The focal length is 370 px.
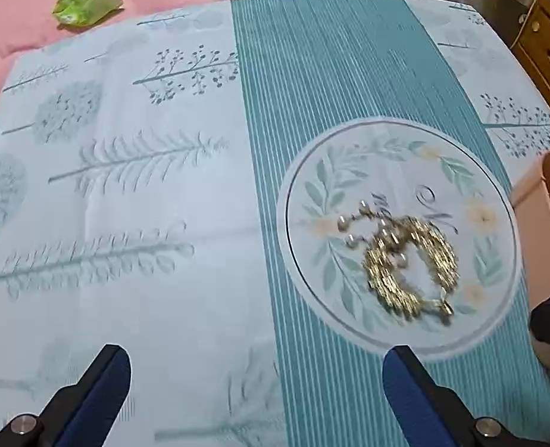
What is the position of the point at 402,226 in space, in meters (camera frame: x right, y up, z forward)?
(0.095, -0.001, 0.261)

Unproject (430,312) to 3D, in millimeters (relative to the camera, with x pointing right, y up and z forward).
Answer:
(110, -60, 235)

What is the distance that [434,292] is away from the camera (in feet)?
0.789

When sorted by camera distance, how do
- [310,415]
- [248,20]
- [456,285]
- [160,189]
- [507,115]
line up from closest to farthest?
[310,415] < [456,285] < [160,189] < [507,115] < [248,20]

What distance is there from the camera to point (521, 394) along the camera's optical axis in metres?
0.206

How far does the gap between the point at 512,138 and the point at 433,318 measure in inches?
8.44

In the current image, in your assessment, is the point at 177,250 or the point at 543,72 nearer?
the point at 177,250

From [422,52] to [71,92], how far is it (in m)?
0.385

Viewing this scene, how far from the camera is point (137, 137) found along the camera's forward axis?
0.297 m

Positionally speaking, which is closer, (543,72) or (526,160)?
(526,160)

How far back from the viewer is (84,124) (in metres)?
0.307

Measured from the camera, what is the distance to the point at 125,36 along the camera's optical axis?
1.207 ft

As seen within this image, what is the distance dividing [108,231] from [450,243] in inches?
10.28

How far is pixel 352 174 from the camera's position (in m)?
0.281

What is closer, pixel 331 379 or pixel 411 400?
pixel 411 400

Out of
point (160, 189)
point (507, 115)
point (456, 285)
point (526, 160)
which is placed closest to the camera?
point (456, 285)

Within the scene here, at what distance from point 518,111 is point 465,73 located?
0.073m

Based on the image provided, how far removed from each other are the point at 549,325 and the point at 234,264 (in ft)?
0.644

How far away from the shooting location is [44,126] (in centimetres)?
30.9

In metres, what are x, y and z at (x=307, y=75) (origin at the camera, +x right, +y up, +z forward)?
(0.032, 0.141, 0.331)

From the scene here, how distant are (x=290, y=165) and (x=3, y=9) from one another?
104.6cm

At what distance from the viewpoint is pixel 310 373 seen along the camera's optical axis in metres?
0.217

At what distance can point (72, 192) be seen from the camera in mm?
274
